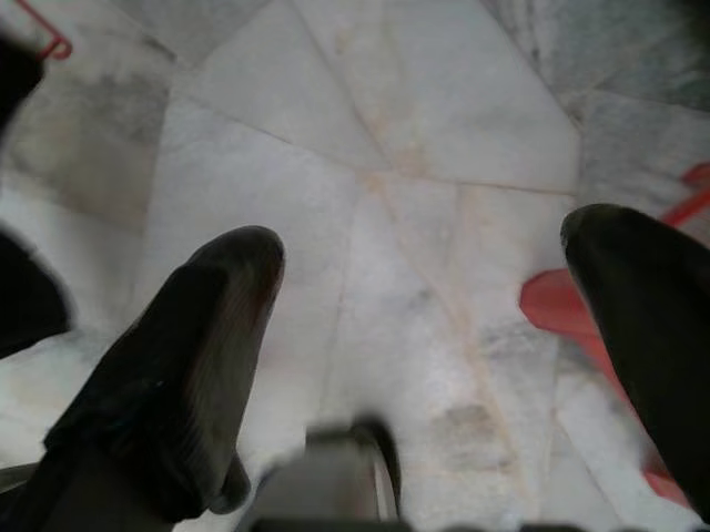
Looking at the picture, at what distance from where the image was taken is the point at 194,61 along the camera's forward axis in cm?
68.4

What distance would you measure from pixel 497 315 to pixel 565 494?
25.2 cm

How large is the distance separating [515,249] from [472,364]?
0.571ft

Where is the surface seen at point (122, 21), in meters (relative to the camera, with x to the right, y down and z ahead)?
(-0.368, -0.373, 0.699)

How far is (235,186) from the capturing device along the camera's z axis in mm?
664

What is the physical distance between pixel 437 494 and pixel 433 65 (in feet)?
2.000

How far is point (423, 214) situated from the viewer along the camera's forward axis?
2.104 feet

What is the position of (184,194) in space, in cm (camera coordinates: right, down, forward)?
(-25.8, -9.6, 67.0)

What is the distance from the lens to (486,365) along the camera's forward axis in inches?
24.84

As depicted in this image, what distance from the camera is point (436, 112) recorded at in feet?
2.131

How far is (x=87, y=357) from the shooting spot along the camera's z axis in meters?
0.667

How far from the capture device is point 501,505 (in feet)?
1.959

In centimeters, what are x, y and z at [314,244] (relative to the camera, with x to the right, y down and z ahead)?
(-6.0, -2.0, 64.8)

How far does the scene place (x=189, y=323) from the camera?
0.204ft

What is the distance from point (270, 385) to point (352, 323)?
0.493ft

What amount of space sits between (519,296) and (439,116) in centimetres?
28.2

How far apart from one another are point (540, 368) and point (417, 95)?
43.0cm

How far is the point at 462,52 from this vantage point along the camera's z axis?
0.653 metres
